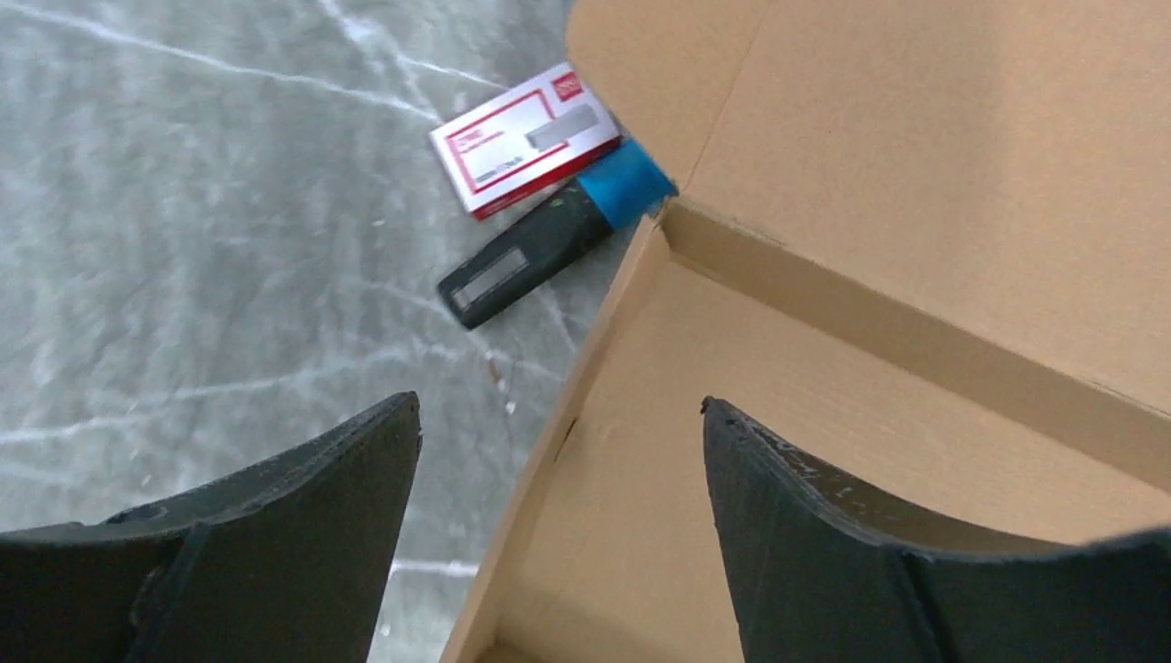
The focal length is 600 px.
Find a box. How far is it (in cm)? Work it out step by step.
Pixel: (518, 144)
Opposite edges: (504, 94), (549, 184)
Apparent size = √((549 - 504)² + (184 - 94)²) = 101 px
True size ≈ 4.0 cm
Distance from the camera = focal length · true size / apparent size = 600 · 4.0 / 101 = 23.8 cm
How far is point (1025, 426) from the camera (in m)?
0.238
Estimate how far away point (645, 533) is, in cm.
24.8
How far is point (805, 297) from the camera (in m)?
0.219
